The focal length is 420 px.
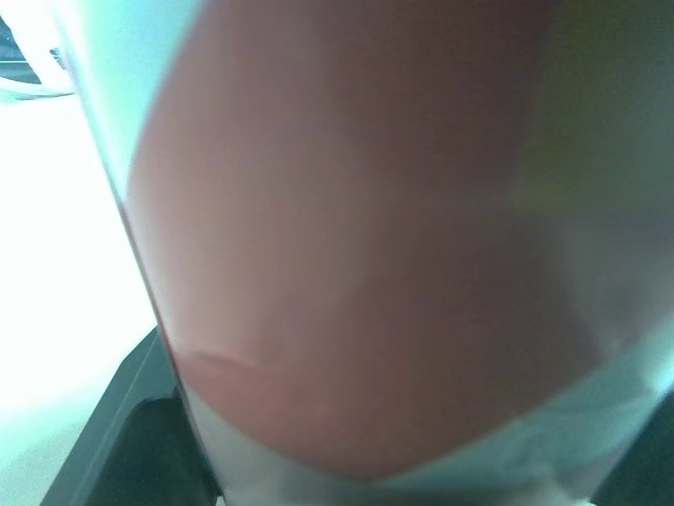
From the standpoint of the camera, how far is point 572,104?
40mm

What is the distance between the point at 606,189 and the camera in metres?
0.044

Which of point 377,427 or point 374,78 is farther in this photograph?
point 377,427

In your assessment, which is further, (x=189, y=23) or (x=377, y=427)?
(x=377, y=427)

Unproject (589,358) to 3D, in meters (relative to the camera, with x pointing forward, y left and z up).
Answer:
(0.052, -0.032, -0.014)

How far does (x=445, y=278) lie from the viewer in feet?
0.159

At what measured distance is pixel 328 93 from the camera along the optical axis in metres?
0.041

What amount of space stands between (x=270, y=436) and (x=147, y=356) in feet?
0.076

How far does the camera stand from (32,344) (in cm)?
13.0

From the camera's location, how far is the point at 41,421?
10.6 centimetres

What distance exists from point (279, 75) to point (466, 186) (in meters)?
0.022

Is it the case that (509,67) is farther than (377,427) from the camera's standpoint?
No

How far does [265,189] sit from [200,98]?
0.039 ft

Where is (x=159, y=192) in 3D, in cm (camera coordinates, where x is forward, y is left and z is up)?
(5.0, 2.2, 0.7)

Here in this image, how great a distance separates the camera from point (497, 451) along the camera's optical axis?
0.199 ft

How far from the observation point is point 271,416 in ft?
0.209

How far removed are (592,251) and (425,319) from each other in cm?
2.0

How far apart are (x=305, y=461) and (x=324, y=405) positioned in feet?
0.047

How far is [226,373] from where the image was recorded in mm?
62

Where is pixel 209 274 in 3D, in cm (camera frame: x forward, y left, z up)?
(5.6, 1.8, -0.3)

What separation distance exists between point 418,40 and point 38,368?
138mm
